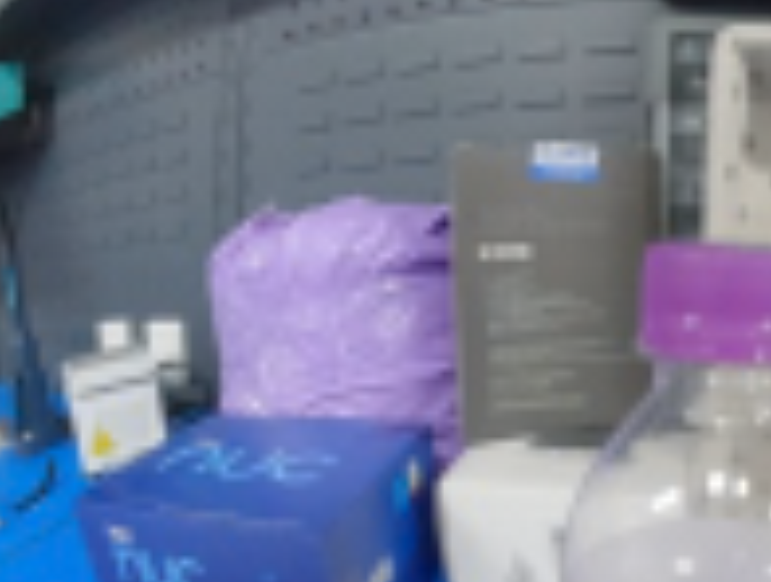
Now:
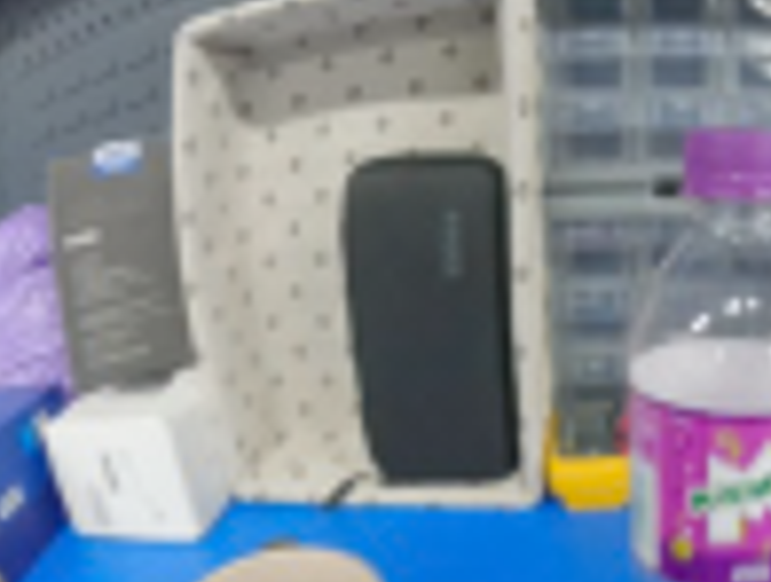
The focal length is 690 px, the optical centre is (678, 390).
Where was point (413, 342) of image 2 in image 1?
out of view
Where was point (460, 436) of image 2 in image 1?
out of view
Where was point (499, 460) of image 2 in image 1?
out of view
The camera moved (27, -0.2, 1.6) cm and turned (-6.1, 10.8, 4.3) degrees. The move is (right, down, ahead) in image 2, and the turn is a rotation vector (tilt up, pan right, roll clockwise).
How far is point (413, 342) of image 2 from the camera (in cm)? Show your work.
Same point in image 1: out of view, so can't triangulate
Depth: about 40.5 cm
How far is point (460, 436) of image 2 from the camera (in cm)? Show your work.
Same point in image 1: out of view, so can't triangulate
Depth: about 43.5 cm
